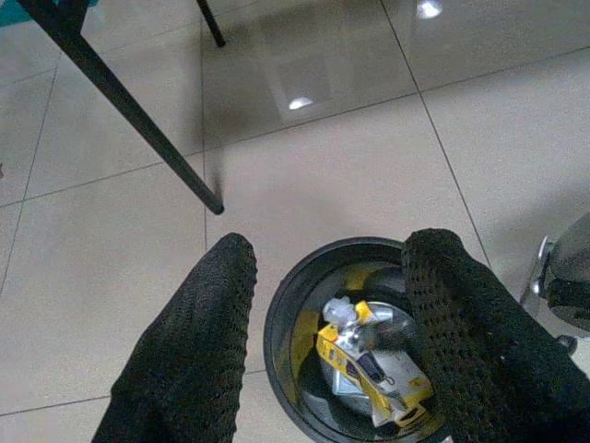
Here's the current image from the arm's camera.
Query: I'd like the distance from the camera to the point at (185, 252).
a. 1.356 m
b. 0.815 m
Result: b. 0.815 m
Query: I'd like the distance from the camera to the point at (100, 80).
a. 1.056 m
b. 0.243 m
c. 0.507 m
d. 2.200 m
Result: c. 0.507 m
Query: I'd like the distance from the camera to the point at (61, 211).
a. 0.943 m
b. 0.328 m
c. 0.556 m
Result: a. 0.943 m
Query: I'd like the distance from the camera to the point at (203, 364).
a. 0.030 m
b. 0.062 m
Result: b. 0.062 m
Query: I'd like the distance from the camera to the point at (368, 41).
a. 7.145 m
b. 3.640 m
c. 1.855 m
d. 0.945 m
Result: d. 0.945 m
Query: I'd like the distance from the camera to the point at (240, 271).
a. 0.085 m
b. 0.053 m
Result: a. 0.085 m
